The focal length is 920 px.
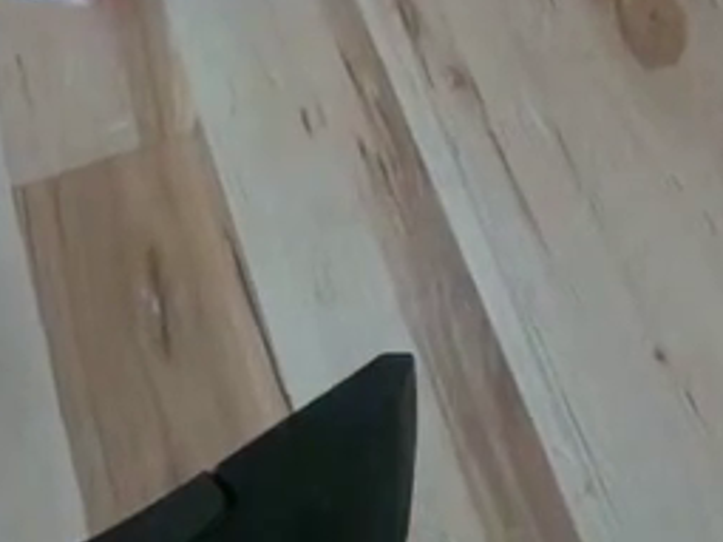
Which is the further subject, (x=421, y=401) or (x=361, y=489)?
(x=421, y=401)

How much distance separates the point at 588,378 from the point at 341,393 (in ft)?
0.339

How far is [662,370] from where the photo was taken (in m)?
0.186

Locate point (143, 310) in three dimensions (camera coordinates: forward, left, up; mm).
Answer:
(206, 45, -8)

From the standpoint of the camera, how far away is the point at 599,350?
0.621 feet

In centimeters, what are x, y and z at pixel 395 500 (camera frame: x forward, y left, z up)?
(9.6, -0.4, -2.4)

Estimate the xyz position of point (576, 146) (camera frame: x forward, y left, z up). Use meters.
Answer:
(0.207, -0.050, 0.029)

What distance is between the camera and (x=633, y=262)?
0.195m

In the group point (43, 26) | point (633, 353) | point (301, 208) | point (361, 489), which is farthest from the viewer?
point (43, 26)

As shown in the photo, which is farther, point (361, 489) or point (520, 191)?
point (520, 191)

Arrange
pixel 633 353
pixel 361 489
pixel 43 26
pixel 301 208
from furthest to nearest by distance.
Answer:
pixel 43 26 > pixel 301 208 > pixel 633 353 > pixel 361 489

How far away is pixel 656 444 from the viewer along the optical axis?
0.180 meters

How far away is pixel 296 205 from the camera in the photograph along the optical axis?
0.691 ft

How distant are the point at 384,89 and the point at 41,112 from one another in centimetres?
7.9

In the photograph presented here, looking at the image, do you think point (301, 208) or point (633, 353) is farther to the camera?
point (301, 208)

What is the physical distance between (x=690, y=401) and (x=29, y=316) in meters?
0.140

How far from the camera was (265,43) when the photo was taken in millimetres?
228

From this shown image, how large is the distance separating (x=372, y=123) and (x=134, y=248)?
59 millimetres

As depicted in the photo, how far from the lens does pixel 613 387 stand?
0.186 m

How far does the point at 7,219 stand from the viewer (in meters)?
0.218

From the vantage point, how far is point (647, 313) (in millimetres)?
191

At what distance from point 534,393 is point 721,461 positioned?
4.0 cm

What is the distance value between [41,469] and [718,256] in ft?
0.483
